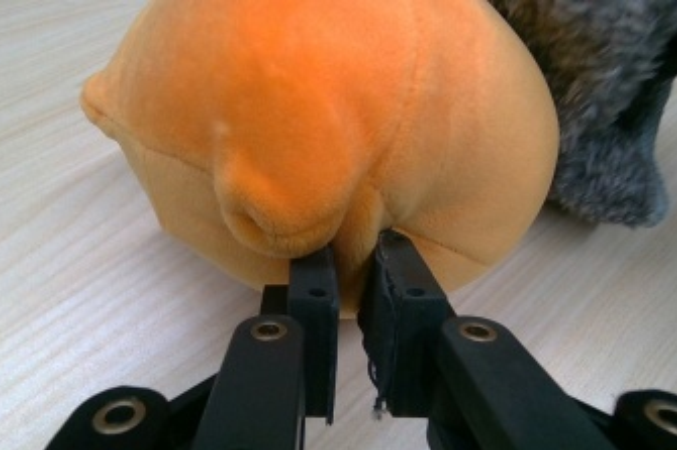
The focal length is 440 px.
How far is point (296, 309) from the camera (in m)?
0.079
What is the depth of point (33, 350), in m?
0.157
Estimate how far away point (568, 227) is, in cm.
20.0
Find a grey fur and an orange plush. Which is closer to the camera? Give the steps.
Grey fur: pixel (597, 41), depth ≈ 13.4 cm
Orange plush: pixel (320, 122), depth ≈ 8.2 cm
Depths: 8.2 < 13.4
Answer: orange plush
